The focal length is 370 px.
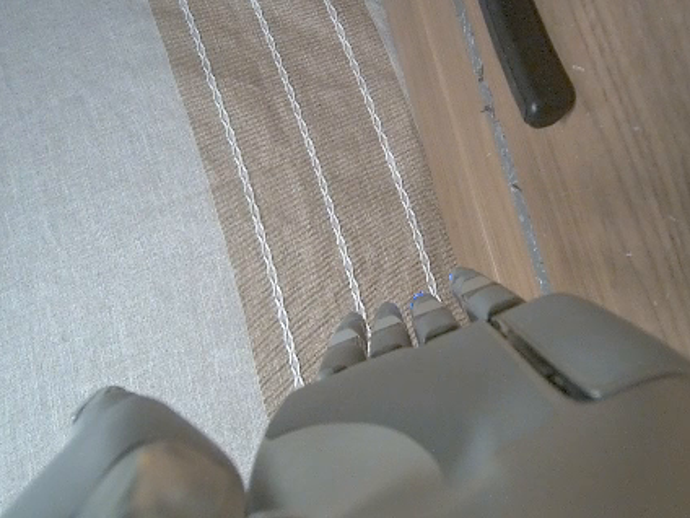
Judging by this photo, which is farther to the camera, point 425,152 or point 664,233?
point 425,152

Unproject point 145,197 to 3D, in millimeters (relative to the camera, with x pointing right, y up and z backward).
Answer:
(-282, 80, -551)

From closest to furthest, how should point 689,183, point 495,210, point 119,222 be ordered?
1. point 689,183
2. point 495,210
3. point 119,222

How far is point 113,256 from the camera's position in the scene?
54.3 centimetres

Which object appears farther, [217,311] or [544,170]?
[217,311]

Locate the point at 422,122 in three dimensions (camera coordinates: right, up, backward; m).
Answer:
(0.106, 0.168, -0.484)

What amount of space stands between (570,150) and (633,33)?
0.059 m

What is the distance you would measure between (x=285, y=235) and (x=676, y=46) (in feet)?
1.479

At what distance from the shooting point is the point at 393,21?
51.1 centimetres

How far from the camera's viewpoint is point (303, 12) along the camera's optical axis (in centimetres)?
56.6

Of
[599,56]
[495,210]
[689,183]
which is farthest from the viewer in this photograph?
[495,210]

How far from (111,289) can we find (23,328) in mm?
128

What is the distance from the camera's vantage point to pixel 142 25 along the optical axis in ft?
1.966

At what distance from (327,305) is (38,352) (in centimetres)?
39.8

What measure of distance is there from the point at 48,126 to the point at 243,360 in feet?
1.460

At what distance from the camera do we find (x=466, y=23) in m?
0.265

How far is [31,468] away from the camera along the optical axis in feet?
1.676

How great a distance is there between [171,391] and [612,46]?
549 millimetres

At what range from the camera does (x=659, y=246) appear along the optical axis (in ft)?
0.432

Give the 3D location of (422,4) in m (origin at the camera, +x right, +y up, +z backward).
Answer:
(0.079, 0.236, -0.362)

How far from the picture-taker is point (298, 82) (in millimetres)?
551

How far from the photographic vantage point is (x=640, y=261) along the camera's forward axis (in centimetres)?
14.4

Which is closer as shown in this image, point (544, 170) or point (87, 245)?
point (544, 170)
